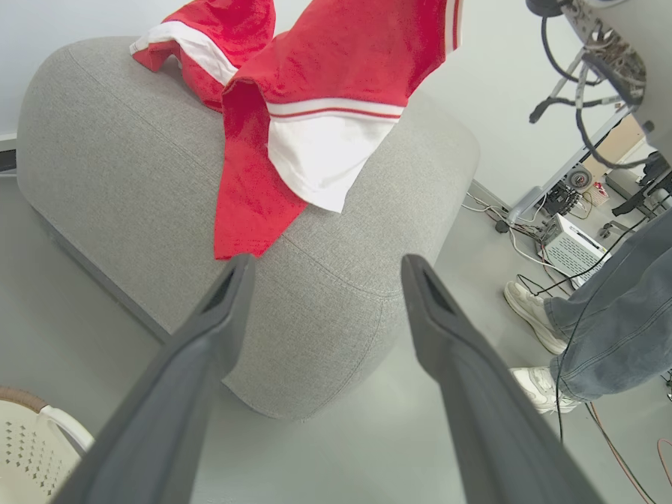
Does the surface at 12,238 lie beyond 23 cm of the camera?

Yes

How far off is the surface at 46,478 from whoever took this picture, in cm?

34.9 cm

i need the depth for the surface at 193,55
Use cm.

38.2 cm

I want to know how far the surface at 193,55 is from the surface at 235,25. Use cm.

6.8 cm

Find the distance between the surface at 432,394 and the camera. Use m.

0.756 m

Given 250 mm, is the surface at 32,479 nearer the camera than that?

No

